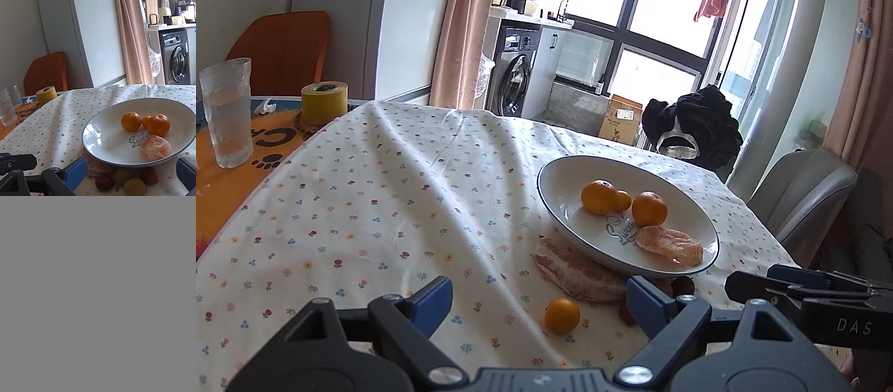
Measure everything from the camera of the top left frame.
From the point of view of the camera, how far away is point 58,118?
0.47m

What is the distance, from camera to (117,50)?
4.179 ft

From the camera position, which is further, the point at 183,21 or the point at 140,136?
the point at 183,21

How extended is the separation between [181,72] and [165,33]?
1.811ft

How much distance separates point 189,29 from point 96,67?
1.52 m

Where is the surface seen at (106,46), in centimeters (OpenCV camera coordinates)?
(4.7, -36.5, 120.1)

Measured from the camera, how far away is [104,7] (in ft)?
3.71

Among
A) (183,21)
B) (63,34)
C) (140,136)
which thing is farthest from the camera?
(183,21)

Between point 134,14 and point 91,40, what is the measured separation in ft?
1.40

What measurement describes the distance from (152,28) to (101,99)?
49.87 inches

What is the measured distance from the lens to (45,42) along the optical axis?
146.0 centimetres

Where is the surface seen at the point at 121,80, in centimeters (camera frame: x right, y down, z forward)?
(18.0, -13.5, 133.6)

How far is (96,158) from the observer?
239 millimetres

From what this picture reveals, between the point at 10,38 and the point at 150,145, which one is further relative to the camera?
the point at 10,38

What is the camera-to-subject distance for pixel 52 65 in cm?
127.2

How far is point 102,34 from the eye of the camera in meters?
1.17

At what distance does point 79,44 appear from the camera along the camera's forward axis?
110.9 cm

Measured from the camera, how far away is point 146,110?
364 mm

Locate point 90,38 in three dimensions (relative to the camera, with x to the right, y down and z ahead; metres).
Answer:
(-0.061, -0.395, 1.108)

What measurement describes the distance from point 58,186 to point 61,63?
120.8 cm

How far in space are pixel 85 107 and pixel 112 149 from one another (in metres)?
0.24

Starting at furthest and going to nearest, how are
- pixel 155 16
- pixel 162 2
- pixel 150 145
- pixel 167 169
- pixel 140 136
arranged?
pixel 162 2 → pixel 155 16 → pixel 140 136 → pixel 150 145 → pixel 167 169

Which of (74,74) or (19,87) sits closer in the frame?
(74,74)
